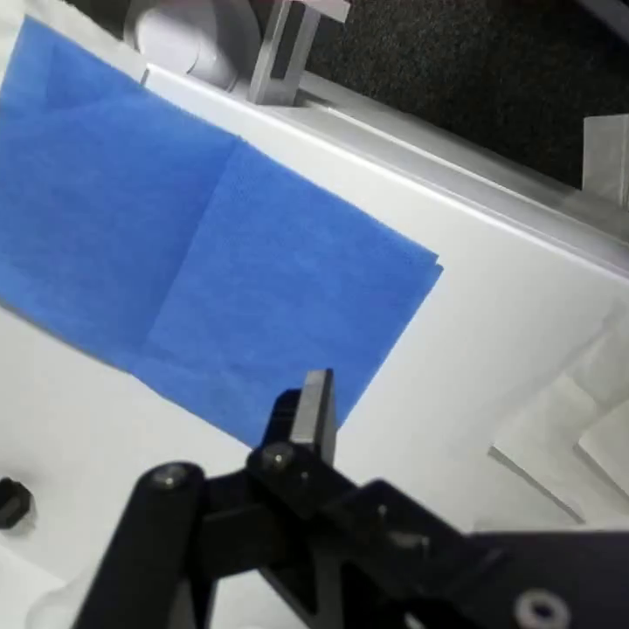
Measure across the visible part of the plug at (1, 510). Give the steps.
Real size ≈ 5.0 cm
Endpoints: (0, 529), (4, 478)
Apparent size = √((4 − 0)² + (529 − 478)²) = 51 px
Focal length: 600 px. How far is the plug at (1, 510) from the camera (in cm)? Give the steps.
Distance = focal length × real size ÷ apparent size = 600 × 5.0 ÷ 51 = 58.8 cm
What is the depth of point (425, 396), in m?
0.496
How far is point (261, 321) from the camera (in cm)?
50.9
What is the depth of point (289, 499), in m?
0.102
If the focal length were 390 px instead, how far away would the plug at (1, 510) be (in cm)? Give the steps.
Distance = focal length × real size ÷ apparent size = 390 × 5.0 ÷ 51 = 38.2 cm
